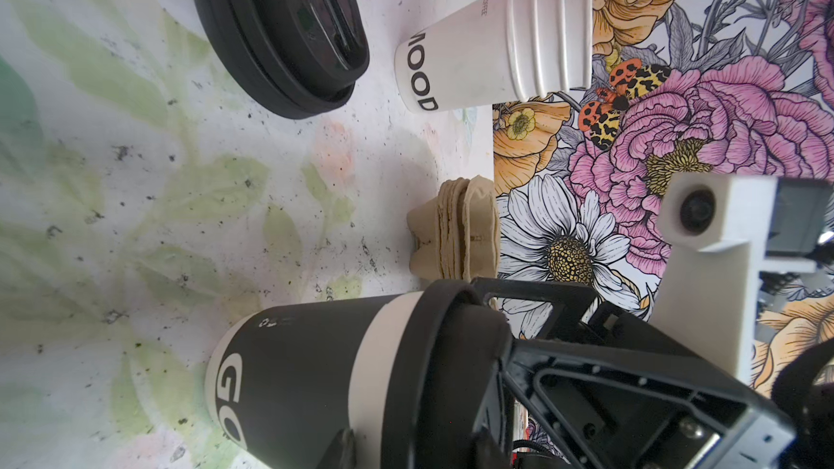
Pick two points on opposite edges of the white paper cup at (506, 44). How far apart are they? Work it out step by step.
True size ~ 16.0 cm
Opposite edges: (395, 57), (591, 35)
Size in the image = sqrt((591 - 395)**2 + (57 - 35)**2) = 197 px
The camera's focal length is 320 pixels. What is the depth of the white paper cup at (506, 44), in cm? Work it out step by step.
Depth = focal length * true size / size in the image = 320 * 16.0 / 197 = 26.0 cm
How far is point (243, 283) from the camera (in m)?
0.164
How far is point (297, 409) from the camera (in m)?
0.103
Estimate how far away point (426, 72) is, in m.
0.287
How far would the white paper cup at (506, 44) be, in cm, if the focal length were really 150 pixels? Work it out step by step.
Depth = focal length * true size / size in the image = 150 * 16.0 / 197 = 12.2 cm
